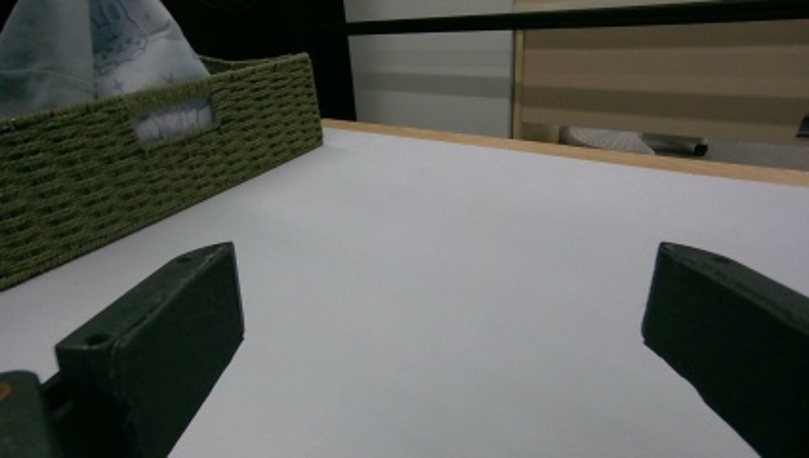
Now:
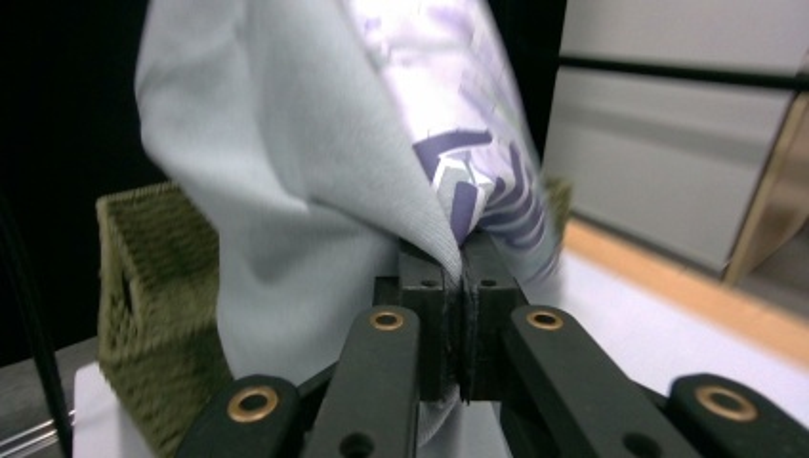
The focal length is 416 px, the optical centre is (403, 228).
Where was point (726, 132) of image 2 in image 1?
[483, 73]
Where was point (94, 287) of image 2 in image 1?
out of view
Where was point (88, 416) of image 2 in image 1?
out of view
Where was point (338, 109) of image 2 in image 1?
out of view
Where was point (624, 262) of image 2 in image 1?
[381, 129]
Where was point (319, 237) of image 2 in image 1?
out of view
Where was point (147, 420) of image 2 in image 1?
out of view
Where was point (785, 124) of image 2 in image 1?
[515, 60]
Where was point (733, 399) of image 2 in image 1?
on the gripper
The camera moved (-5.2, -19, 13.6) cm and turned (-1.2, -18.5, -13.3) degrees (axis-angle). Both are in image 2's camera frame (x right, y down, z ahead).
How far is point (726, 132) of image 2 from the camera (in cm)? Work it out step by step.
In image 1: (483, 73)
Lens distortion: small
Corrected for the turn = (483, 73) rotated by (1.2, 18.5, 13.3) degrees = (680, 83)
Disparity in y = 83 - 132 = -49 px
Pixels from centre = 83 - 228 = -145 px
Depth = (focal length * move down - pixels from centre * move ahead) / disparity = (416 * (-19) - (-145) * 13.6) / (-49) = (-7904 - (-1972)) / (-49) = -5932 / (-49) = 121.1 cm
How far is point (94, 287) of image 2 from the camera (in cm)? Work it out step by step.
In image 1: out of view, so can't triangulate
Depth by eye ≈ 105.9 cm
